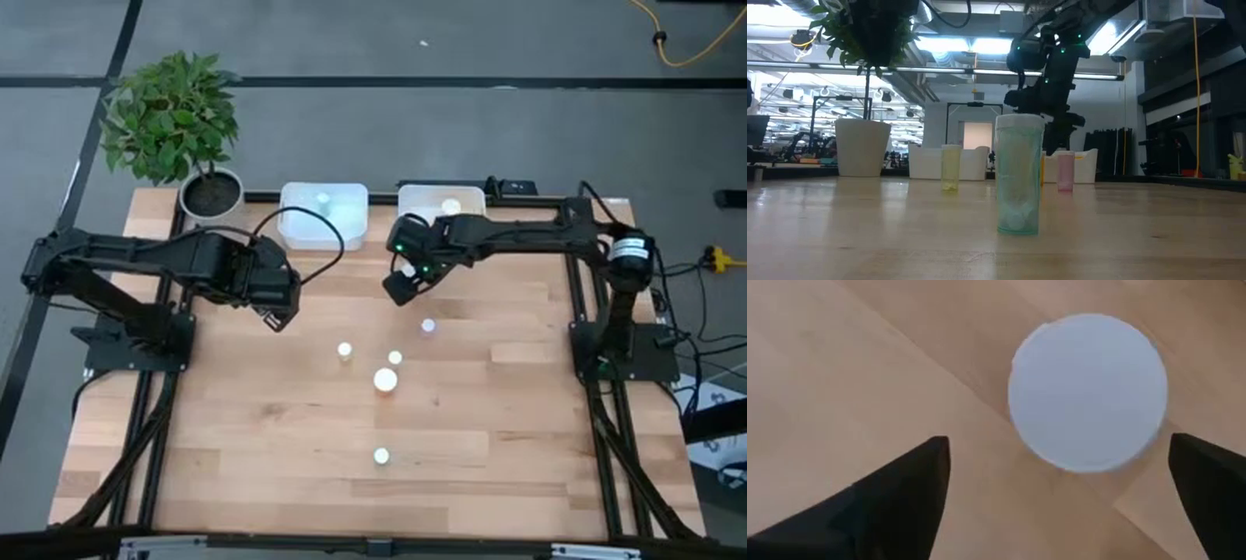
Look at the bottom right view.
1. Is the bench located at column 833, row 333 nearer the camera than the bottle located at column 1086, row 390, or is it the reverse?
the bottle
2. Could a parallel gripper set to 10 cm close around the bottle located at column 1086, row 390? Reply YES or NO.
YES
